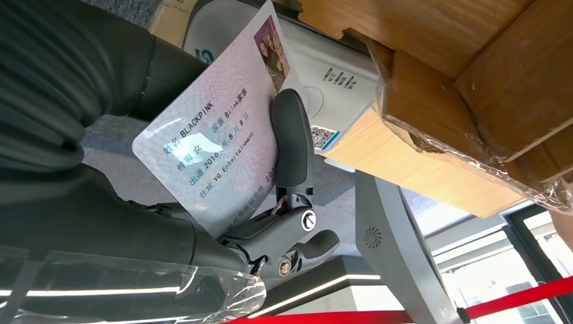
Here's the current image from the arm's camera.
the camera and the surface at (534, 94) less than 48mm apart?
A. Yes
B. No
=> B
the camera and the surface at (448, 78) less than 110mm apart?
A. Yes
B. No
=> B
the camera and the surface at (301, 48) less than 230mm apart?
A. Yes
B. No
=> A
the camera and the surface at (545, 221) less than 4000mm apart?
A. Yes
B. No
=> A
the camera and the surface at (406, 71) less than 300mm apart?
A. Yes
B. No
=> A
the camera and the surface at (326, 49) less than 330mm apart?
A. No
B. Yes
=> B
